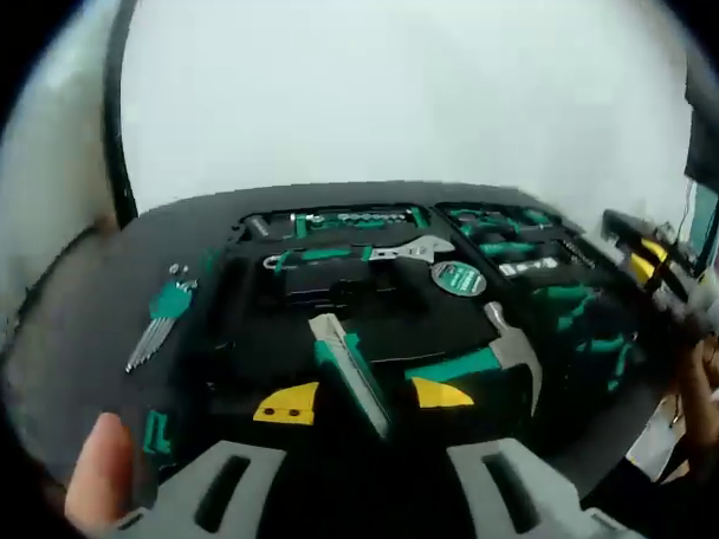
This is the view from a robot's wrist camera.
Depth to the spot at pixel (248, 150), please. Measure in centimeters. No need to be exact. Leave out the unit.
53

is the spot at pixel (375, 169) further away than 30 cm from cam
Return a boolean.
true

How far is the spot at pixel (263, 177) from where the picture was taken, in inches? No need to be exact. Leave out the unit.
23

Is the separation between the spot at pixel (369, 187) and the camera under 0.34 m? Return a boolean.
false

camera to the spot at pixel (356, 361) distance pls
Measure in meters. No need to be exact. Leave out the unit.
0.15

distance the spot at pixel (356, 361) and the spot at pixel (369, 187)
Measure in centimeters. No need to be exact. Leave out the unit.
40

